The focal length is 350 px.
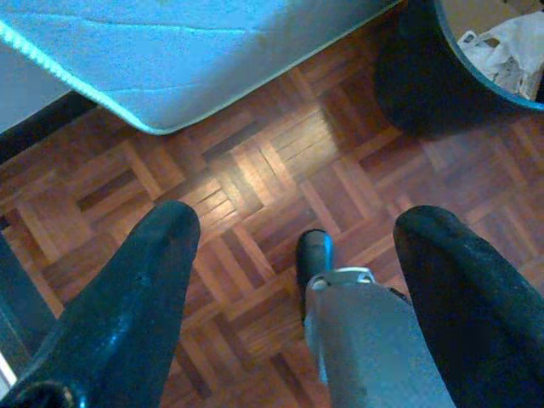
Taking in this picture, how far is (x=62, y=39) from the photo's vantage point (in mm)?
286

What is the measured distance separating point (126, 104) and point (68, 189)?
0.989 feet

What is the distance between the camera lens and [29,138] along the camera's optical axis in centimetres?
63.3

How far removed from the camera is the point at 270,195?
2.126 ft

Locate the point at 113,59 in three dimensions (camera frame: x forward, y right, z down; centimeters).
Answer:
(34.0, -15.6, -14.1)

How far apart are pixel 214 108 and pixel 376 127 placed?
11.96 inches

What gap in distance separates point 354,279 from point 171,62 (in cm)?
31.8

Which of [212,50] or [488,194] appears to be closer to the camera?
[212,50]

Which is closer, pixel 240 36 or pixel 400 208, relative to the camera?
pixel 240 36

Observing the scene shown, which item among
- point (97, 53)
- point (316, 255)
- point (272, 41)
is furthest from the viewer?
point (316, 255)

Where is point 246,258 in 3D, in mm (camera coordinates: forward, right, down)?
(645, -49, 104)

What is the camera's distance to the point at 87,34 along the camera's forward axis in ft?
0.964

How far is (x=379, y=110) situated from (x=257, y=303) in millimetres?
428

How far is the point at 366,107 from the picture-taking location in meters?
0.649

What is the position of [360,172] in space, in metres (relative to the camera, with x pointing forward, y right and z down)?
(0.650, 0.166, -0.058)

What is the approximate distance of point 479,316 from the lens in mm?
64

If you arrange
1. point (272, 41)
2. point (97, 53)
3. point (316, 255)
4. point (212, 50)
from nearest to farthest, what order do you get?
point (97, 53)
point (212, 50)
point (272, 41)
point (316, 255)

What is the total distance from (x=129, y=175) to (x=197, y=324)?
11.93 inches

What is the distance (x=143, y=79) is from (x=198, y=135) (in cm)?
23.9

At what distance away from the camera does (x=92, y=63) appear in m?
0.331

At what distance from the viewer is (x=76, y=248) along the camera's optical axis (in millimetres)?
643

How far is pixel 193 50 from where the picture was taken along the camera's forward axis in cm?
40.6
